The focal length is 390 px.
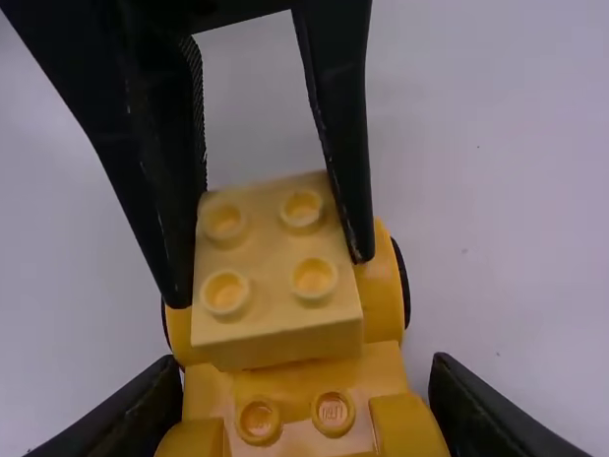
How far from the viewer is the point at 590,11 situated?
0.205 metres

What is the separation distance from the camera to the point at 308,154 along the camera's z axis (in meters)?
0.157

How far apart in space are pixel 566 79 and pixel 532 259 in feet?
0.339

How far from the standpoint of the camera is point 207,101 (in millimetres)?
183

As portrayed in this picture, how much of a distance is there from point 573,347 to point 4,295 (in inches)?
7.04

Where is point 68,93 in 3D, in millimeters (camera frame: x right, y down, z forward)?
(-38, -22, 62)

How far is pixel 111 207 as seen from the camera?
0.149 meters

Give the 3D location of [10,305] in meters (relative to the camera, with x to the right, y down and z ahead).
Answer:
(-0.098, 0.026, 0.127)

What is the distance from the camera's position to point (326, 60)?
0.207 feet

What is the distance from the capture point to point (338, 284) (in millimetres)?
76

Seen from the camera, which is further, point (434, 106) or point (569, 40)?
point (569, 40)

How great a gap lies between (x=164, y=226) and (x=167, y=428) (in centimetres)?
4.6

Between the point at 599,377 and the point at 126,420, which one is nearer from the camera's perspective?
the point at 126,420

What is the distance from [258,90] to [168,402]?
146 millimetres

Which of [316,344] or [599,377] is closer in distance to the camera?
[316,344]

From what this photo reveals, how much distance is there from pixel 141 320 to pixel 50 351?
28mm

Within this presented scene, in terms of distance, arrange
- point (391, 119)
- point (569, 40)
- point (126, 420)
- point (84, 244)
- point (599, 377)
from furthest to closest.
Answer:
1. point (569, 40)
2. point (391, 119)
3. point (84, 244)
4. point (599, 377)
5. point (126, 420)

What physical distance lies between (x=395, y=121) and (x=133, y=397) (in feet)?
0.462

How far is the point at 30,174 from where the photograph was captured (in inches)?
6.45

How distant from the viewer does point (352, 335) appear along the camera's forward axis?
7.6 cm

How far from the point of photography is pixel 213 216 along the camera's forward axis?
0.086 meters

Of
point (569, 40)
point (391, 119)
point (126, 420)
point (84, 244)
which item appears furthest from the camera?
point (569, 40)

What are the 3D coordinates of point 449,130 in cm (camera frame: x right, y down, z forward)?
(6.0, -4.0, 16.0)
